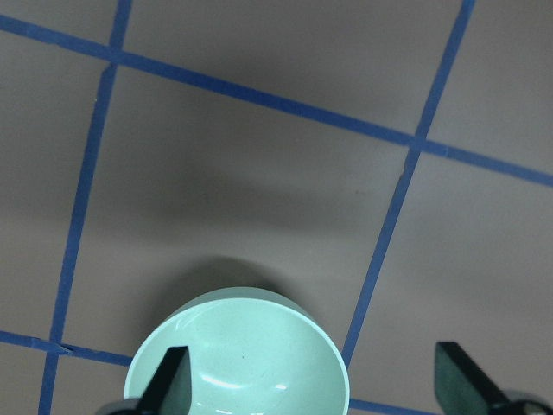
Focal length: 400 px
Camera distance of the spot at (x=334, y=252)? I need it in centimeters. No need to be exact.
~32 centimeters
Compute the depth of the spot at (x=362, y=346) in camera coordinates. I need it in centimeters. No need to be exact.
~33 centimeters
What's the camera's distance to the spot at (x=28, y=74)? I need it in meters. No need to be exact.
~0.28 meters
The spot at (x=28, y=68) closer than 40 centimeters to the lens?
Yes
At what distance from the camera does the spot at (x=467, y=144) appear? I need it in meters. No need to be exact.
~0.31 meters
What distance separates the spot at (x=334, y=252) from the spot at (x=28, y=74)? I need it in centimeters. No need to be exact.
~26 centimeters
